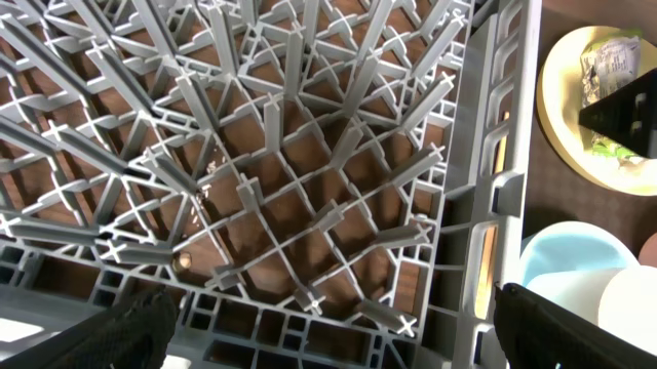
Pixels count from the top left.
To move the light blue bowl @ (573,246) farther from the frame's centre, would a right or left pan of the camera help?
left
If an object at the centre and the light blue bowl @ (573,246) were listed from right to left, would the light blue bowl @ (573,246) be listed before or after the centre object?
before
